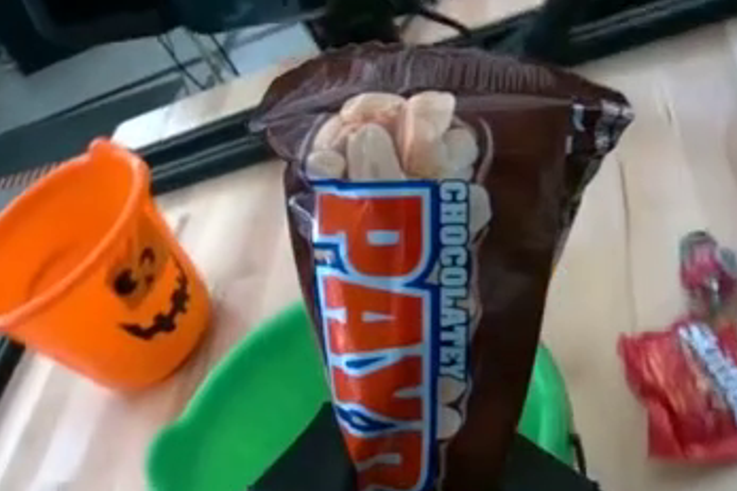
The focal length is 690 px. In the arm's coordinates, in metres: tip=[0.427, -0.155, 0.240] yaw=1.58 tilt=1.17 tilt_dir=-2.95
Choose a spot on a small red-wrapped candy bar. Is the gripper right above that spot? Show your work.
Small red-wrapped candy bar: pixel (725, 419)
Going straight down, the gripper lands at: (401, 432)
Offset right in the image: about 0.087 m
Offset up in the image: about 0.123 m
Image right, in the arm's axes = (cos(yaw), sin(yaw)) = (cos(1.58), sin(1.58)) = (-0.009, 1.000)
Image up, in the arm's axes = (-sin(yaw), cos(yaw)) = (-1.000, -0.009)
Move = offset right * image right + offset up * image up = 0.087 * (-0.009, 1.000) + 0.123 * (-1.000, -0.009) = (-0.124, 0.086) m
Goal = tip + move = (0.427, -0.155) + (-0.124, 0.086) = (0.303, -0.069) m
Length of the move = sqrt((-0.124)^2 + 0.086^2) = 0.151 m
Lined up (within 0.02 m)? 0.151 >= 0.02, so no
